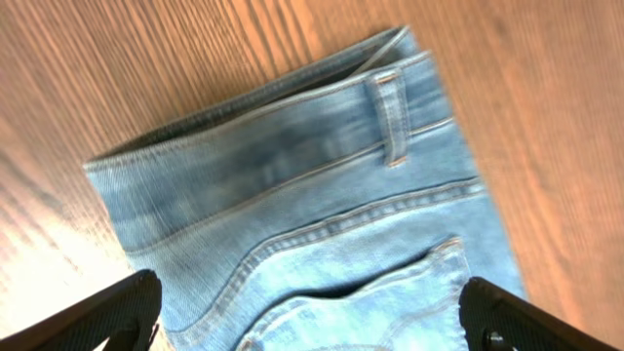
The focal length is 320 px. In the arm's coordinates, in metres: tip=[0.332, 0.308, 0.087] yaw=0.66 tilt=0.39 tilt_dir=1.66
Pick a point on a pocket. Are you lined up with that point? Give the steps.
Pocket: at (397, 315)
Going straight down, the gripper lands at: (275, 210)
Offset right in the image ≈ 0.085 m
Offset up in the image ≈ -0.078 m
Image right, in the arm's axes = (cos(yaw), sin(yaw)) = (cos(0.66), sin(0.66)) = (0.790, 0.613)
Image up, in the arm's axes = (-sin(yaw), cos(yaw)) = (-0.613, 0.790)
Move = offset right × image right + offset up × image up = 0.085 × (0.790, 0.613) + (-0.078) × (-0.613, 0.790) = (0.115, -0.010) m
Target = tip + move = (0.332, 0.308) + (0.115, -0.010) = (0.447, 0.298) m
Distance to move = √(0.115² + (-0.010)²) = 0.115 m
Lined up (within 0.02 m)? 0.115 ≥ 0.02, so no
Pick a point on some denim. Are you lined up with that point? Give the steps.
Denim: at (299, 206)
Going straight down, the gripper lands at: (275, 210)
Offset right in the image ≈ 0.015 m
Offset up in the image ≈ 0.002 m
Image right, in the arm's axes = (cos(yaw), sin(yaw)) = (cos(0.66), sin(0.66)) = (0.790, 0.613)
Image up, in the arm's axes = (-sin(yaw), cos(yaw)) = (-0.613, 0.790)
Move = offset right × image right + offset up × image up = 0.015 × (0.790, 0.613) + 0.002 × (-0.613, 0.790) = (0.011, 0.011) m
Target = tip + move = (0.332, 0.308) + (0.011, 0.011) = (0.343, 0.319) m
Distance to move = √(0.011² + 0.011²) = 0.016 m
Lined up (within 0.02 m)? 0.016 < 0.02, so yes
